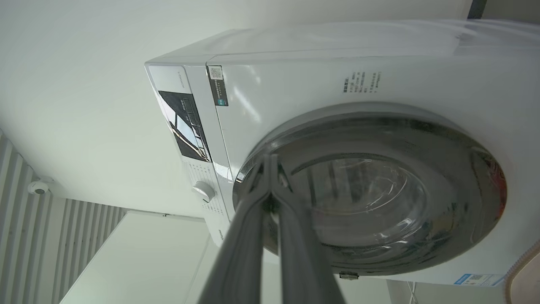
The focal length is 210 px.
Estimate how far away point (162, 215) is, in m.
1.789
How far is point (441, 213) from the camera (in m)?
0.370
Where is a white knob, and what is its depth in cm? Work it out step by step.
Pixel: (203, 191)
Edge pixels: (195, 183), (212, 198)
Span in pixels = √((212 - 195)² + (198 - 183)²) = 23 px
Real span ≈ 5.5 cm
Depth = focal length × real span / span in pixels = 210 × 5.5 / 23 = 50.2 cm
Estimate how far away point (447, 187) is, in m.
0.330
